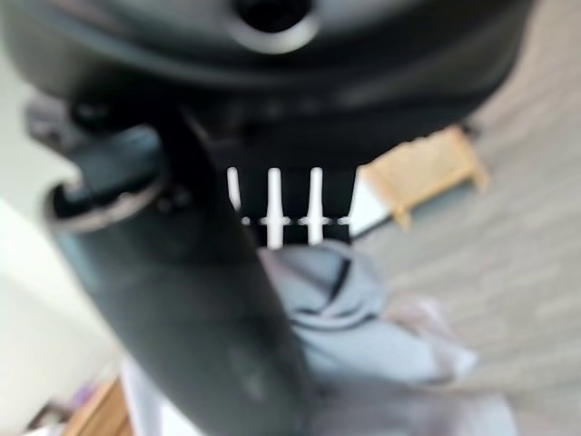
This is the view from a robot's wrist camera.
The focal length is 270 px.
please estimate depth for the spot at pixel 79,84
Report lengths in cm. Digits only.
Answer:
5.1
Compute the depth of the spot at pixel 195,398 in camera coordinates. Report lengths in cm. Digits only.
Answer:
7.5
How far is the spot at pixel 221,419 from where the picture was taken, in cm? Digits only.
Answer:
7.8
For the spot at pixel 367,411 and the spot at pixel 557,143, whose distance to the camera is larger?
Answer:
spot at pixel 557,143
